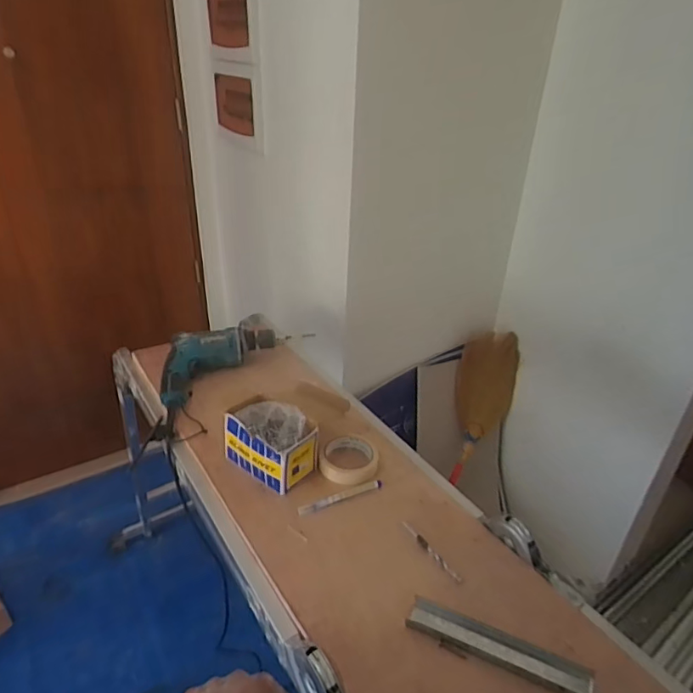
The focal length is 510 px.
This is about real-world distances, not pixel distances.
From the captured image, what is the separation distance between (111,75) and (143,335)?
0.867 metres

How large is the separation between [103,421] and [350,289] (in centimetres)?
120.3

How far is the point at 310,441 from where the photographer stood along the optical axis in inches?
31.82

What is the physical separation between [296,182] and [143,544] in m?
1.315

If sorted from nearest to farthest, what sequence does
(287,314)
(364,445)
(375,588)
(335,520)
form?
1. (375,588)
2. (335,520)
3. (364,445)
4. (287,314)

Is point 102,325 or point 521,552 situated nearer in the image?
point 521,552

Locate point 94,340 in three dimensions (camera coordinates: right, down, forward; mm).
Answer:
(-926, -23, 1884)

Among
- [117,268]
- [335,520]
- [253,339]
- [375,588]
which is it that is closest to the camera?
[375,588]

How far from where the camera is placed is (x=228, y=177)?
1815mm

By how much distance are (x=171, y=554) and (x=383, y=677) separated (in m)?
1.415

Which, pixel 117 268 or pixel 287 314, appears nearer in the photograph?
pixel 287 314

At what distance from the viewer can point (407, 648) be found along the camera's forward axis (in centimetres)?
59.6

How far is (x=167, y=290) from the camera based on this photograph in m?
1.889

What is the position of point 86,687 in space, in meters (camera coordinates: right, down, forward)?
(-0.696, 0.912, 1.371)

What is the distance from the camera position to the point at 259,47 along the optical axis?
4.278ft

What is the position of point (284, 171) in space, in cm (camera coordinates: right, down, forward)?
(-17.0, -48.1, 141.1)

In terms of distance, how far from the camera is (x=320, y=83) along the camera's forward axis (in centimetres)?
117.8

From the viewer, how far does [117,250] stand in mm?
1776

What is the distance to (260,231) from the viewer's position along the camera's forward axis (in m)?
1.600

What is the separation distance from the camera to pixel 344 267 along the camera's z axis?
1.273 meters

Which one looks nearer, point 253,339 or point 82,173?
point 253,339

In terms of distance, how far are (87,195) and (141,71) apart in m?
0.419

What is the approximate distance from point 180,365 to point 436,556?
58.4cm
